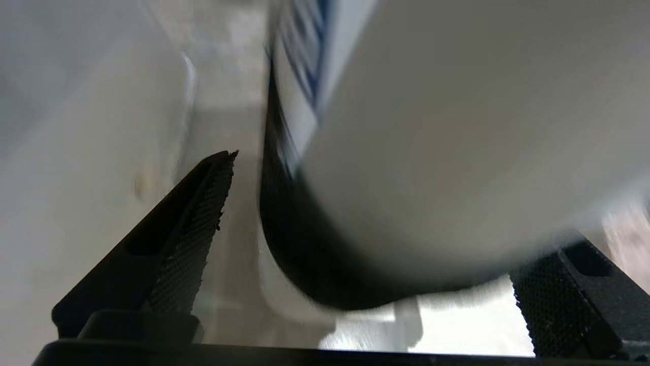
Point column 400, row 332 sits 223 millimetres from the camera.
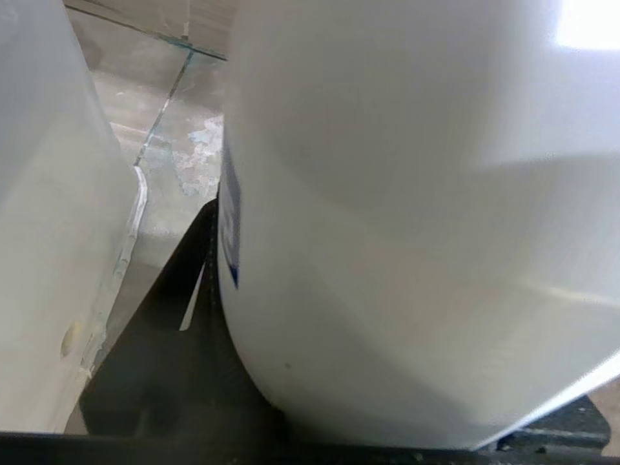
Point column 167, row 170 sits 324 millimetres from the camera.
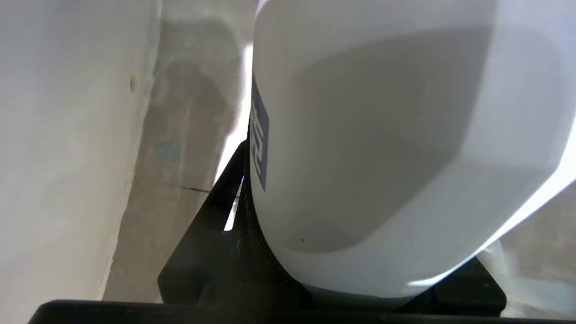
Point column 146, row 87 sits 330 millimetres from the camera.
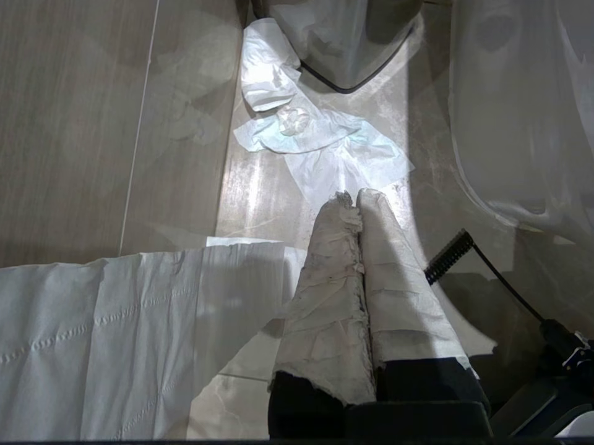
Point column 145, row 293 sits 188 millimetres from the camera.
